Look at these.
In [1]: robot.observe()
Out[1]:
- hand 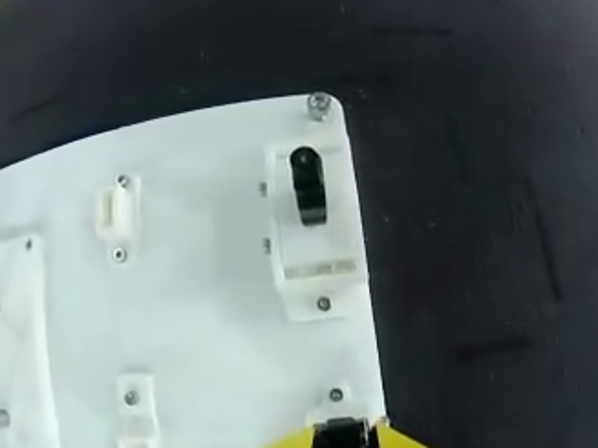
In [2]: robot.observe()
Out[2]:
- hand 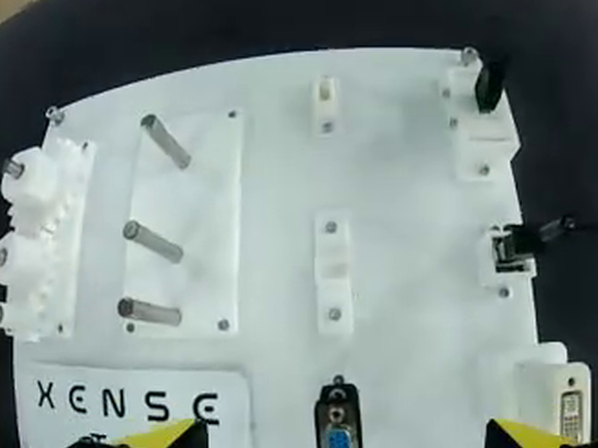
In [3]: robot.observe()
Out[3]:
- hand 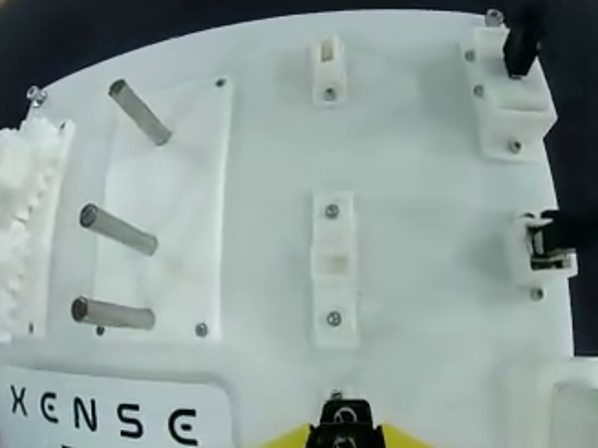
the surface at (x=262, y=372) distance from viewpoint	13.7 centimetres.
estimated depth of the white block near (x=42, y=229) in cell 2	19.0 centimetres.
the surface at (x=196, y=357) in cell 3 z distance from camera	14.4 centimetres.
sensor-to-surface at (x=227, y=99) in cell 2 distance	21.6 centimetres.
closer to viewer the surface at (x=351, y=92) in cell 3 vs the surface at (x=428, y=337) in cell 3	The surface at (x=428, y=337) in cell 3.
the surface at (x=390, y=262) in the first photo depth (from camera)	14.7 centimetres.
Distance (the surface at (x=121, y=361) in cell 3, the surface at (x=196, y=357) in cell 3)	3.7 centimetres.
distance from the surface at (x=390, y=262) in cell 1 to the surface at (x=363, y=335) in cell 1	3.2 centimetres.
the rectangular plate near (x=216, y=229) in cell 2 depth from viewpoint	18.3 centimetres.
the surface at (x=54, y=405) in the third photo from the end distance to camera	13.0 centimetres.
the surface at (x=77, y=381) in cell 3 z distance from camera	14.7 centimetres.
